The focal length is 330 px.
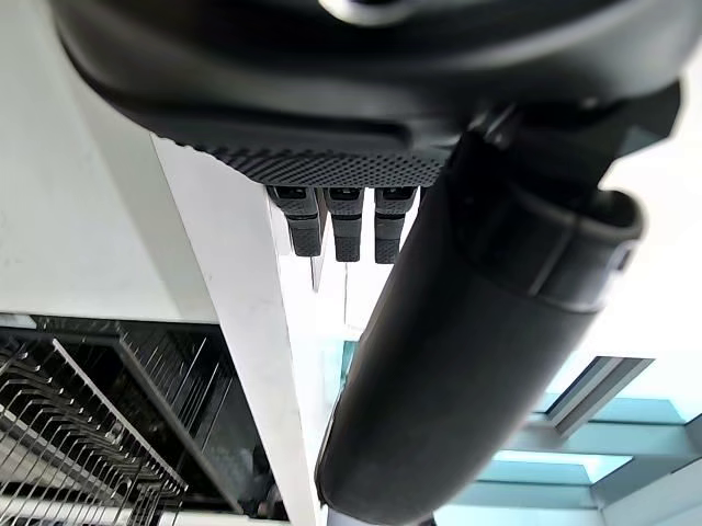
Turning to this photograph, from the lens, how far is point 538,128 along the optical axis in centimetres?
4.3

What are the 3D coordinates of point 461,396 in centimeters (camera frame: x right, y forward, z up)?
(1.6, 5.5, -2.0)

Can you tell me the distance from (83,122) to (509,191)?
0.189m

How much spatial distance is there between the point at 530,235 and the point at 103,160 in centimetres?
19.7

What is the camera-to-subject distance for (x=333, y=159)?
0.227 ft

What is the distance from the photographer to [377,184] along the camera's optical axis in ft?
0.285

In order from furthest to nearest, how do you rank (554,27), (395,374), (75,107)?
(75,107) → (395,374) → (554,27)

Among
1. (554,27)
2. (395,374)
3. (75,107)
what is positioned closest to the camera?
(554,27)

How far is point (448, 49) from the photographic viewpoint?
39 mm

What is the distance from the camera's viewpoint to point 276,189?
0.108 meters

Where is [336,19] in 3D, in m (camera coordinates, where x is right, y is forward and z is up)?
(-0.004, 0.038, 0.030)

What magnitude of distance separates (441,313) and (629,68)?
3.8 centimetres

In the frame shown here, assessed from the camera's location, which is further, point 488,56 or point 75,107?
point 75,107

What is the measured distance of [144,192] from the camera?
17.2 centimetres

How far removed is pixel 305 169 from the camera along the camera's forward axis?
0.253 ft

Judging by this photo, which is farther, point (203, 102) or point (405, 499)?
point (405, 499)

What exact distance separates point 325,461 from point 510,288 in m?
0.062

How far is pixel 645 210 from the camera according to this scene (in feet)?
1.289

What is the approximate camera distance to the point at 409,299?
54mm

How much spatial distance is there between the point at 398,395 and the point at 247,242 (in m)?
0.116

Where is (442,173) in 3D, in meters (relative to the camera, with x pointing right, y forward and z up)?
(0.012, 0.051, 0.016)

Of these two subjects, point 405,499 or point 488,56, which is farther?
point 405,499
